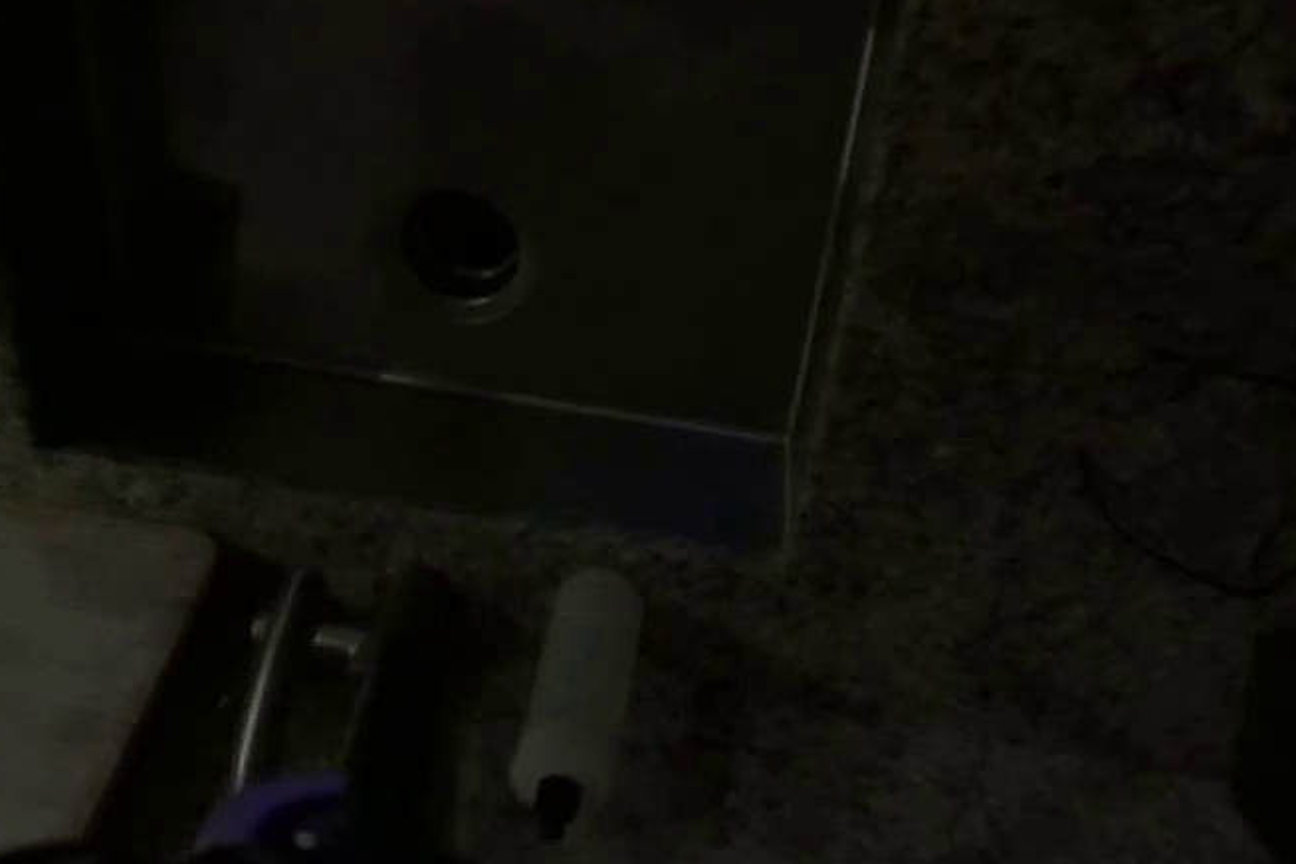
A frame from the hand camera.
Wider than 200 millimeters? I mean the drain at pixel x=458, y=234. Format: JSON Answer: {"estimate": false}
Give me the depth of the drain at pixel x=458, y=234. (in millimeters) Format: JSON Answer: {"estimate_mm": 1033}
